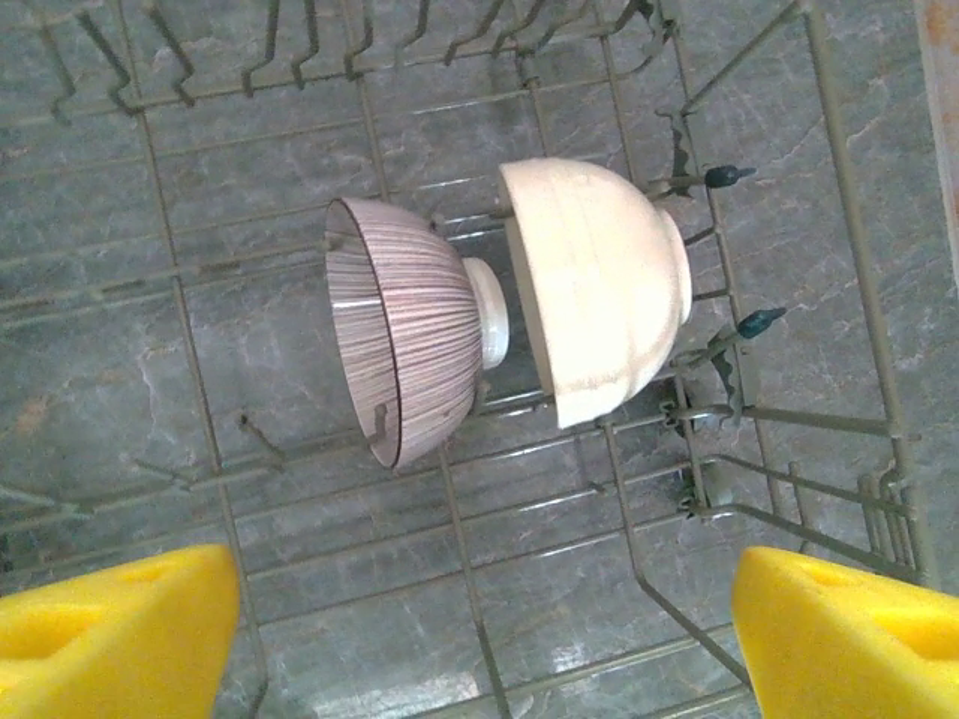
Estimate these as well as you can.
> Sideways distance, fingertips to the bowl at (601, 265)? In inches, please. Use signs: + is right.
+1.6
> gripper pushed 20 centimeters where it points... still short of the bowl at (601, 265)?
No
